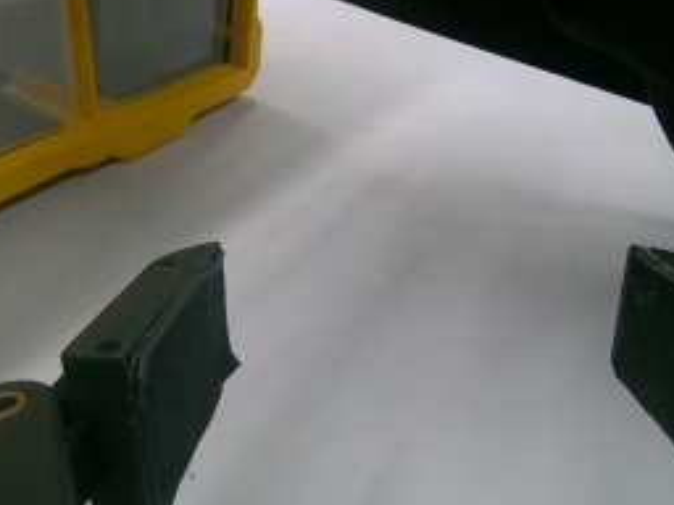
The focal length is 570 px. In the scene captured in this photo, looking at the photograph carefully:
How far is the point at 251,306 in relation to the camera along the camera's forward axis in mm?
254

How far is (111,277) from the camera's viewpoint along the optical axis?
0.838 ft

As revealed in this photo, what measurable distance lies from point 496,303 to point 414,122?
188mm

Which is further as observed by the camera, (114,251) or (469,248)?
(469,248)

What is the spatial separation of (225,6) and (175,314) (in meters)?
0.334

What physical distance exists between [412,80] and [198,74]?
0.192 metres

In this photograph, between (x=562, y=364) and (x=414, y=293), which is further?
(x=414, y=293)

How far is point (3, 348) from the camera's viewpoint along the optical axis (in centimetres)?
21.8

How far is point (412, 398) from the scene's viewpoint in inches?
8.96

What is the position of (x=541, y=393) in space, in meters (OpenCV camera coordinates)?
(0.088, 0.061, 0.239)

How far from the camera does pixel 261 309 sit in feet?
0.835

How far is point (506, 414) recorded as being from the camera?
22.8 cm

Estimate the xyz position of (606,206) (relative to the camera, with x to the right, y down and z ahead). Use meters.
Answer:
(0.180, -0.031, 0.372)

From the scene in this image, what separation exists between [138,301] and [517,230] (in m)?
0.288

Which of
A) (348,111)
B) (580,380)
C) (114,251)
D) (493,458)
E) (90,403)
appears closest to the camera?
(90,403)

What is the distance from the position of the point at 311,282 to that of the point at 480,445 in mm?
107

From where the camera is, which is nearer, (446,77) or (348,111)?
(348,111)

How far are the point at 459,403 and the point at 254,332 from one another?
0.090 meters

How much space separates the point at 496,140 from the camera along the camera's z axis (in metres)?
0.422

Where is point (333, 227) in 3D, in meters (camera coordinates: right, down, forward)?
(-0.002, -0.013, 0.310)

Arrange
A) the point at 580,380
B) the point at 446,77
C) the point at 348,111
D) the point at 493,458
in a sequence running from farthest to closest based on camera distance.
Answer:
the point at 446,77 → the point at 348,111 → the point at 580,380 → the point at 493,458

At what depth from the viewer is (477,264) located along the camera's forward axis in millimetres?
303

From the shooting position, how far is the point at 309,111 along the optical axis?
1.351ft
